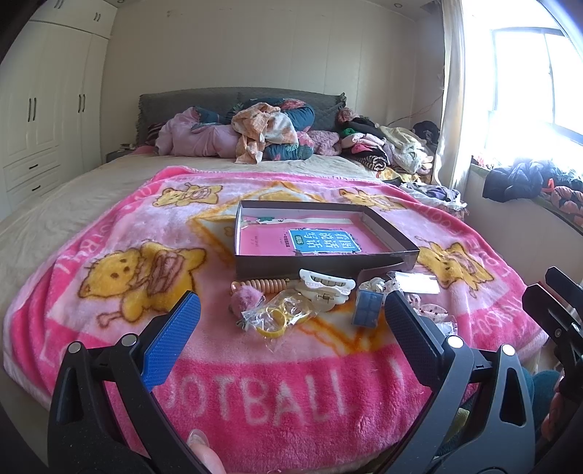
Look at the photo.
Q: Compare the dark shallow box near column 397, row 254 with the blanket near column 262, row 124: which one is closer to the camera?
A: the dark shallow box
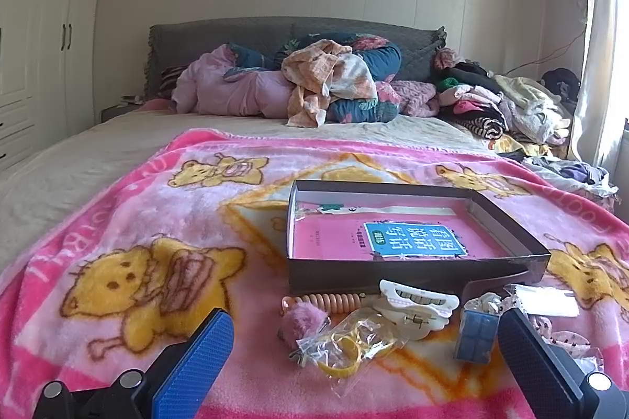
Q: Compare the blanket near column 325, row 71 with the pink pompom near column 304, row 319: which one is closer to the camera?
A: the pink pompom
